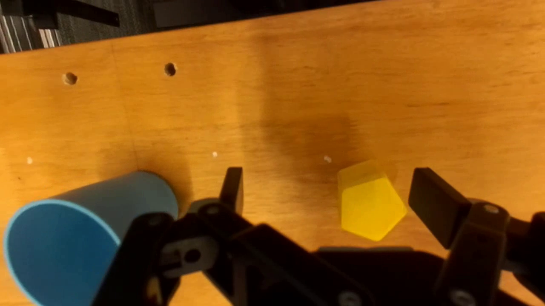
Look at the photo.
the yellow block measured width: 3.2 cm
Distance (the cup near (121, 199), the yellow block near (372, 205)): 14.4 cm
